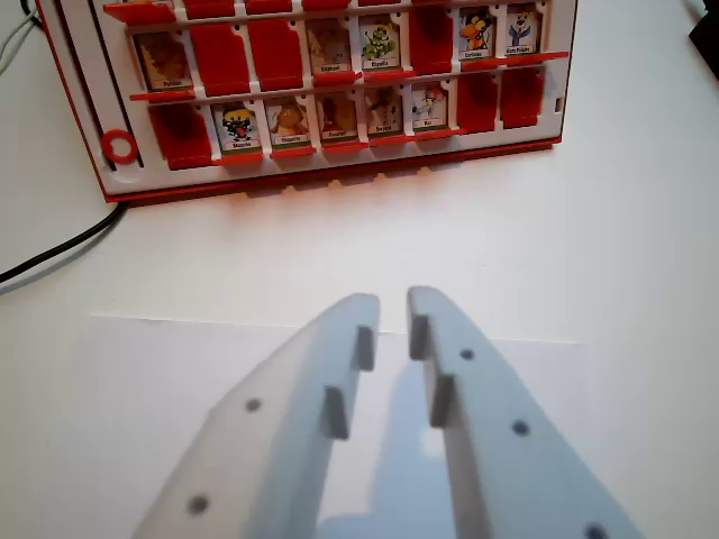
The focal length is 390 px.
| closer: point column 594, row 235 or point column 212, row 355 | Point column 212, row 355. |
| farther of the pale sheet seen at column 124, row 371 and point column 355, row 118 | Point column 355, row 118. |
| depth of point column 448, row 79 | 9.7 inches. |
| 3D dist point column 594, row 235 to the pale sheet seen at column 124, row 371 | 11.9 inches. |
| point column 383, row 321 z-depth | 9.2 inches. |
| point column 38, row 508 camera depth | 7.4 inches. |
